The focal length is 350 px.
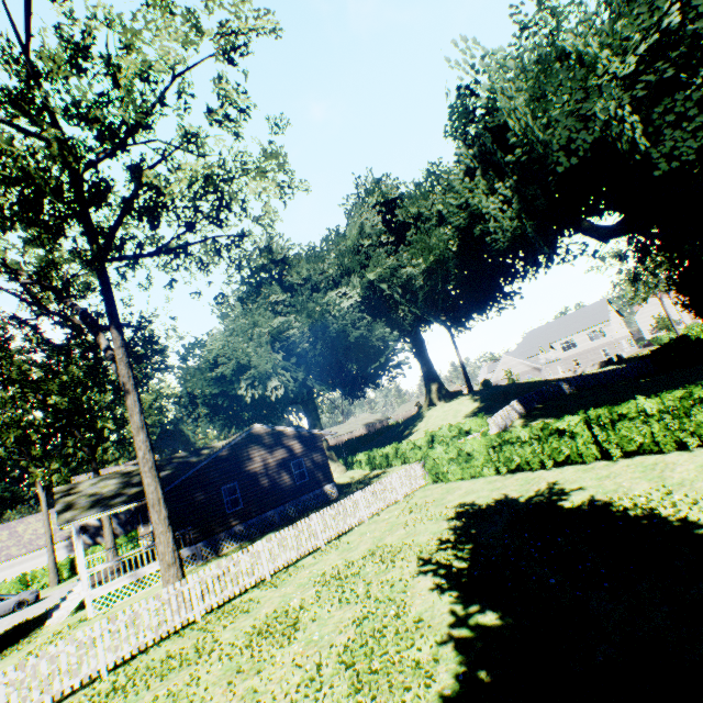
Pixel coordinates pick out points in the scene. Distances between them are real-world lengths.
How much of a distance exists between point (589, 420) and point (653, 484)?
3750 mm

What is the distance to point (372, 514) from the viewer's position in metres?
16.8

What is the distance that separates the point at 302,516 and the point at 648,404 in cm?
1966

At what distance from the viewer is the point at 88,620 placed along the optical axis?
16188mm

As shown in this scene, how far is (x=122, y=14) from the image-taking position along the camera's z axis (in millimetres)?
10258

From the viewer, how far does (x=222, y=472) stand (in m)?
22.2

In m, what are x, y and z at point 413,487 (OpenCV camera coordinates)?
(3.29, 7.19, 18.62)

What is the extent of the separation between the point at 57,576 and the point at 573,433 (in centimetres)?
4330

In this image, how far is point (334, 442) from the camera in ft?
225

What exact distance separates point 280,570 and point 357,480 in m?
18.4

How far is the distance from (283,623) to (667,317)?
93.2 m

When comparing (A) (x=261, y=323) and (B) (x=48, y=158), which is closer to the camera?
(B) (x=48, y=158)

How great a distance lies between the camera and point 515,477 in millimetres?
15023

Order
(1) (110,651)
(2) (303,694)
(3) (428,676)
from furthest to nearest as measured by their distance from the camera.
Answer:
(1) (110,651) > (2) (303,694) > (3) (428,676)

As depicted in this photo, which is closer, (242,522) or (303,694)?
(303,694)

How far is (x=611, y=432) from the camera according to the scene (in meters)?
12.7

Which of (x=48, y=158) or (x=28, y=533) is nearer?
(x=48, y=158)

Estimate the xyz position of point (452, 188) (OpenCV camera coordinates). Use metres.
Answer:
(6.61, -10.73, 23.12)

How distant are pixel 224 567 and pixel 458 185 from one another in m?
23.9

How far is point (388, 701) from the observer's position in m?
5.39

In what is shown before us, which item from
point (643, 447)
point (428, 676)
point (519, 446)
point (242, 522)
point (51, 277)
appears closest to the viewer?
point (428, 676)

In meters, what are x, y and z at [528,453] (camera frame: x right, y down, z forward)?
(8.02, 4.59, 15.89)

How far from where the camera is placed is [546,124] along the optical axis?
14.3 metres
